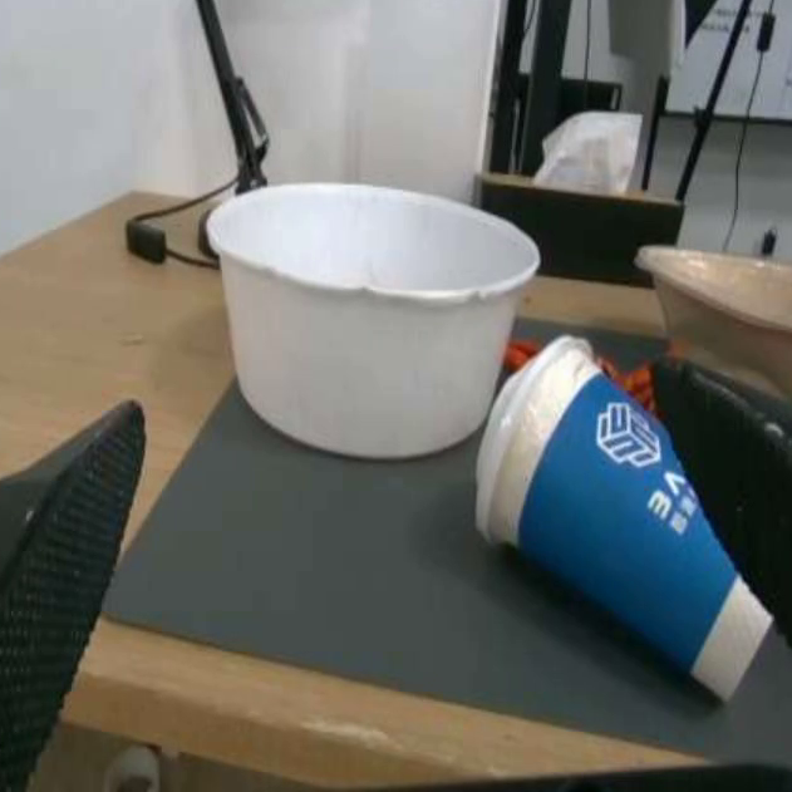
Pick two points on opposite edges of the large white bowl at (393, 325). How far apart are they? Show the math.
Actual size ≈ 17.6 cm
Endpoints: (226, 299), (505, 343)
Apparent size = sqrt((505 - 226)^2 + (343 - 299)^2) = 282 px
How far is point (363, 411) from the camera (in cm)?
36.2
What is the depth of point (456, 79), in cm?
73.1
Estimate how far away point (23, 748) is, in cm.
7.6
